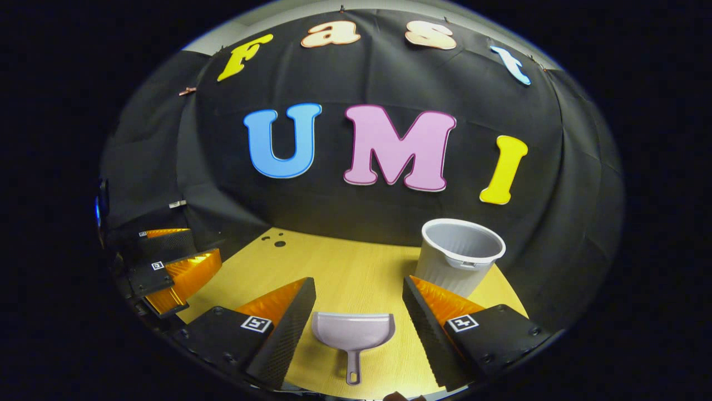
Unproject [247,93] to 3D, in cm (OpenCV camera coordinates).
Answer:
(-41.6, -47.8, 44.6)

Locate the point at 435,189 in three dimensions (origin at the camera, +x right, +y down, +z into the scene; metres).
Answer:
(0.270, -0.062, 0.564)

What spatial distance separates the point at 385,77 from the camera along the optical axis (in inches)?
15.81

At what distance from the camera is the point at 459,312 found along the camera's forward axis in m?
0.07

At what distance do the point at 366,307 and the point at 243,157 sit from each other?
29.01 inches

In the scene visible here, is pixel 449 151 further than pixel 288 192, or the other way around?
pixel 288 192

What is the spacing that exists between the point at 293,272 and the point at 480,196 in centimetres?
73.1

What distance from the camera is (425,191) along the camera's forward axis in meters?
0.58

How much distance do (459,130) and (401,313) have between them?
2.091ft

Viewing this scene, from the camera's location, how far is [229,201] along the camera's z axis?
2.350 ft

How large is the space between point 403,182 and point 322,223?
0.37m

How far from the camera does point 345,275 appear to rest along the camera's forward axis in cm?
53.3

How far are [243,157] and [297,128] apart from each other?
0.28 meters

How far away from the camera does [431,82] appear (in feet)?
1.26

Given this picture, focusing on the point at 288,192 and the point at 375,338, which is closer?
the point at 375,338

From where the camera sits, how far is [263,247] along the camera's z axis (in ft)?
2.15

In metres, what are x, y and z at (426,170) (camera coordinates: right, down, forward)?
(0.228, -0.127, 0.542)

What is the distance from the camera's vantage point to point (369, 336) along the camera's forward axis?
0.978 ft

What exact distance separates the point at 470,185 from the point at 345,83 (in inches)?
22.54

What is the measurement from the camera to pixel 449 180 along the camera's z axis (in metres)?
0.54

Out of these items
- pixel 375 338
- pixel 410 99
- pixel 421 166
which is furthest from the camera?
pixel 421 166

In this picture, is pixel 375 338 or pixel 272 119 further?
pixel 272 119

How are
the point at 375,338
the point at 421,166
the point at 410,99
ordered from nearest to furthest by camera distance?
the point at 375,338, the point at 410,99, the point at 421,166
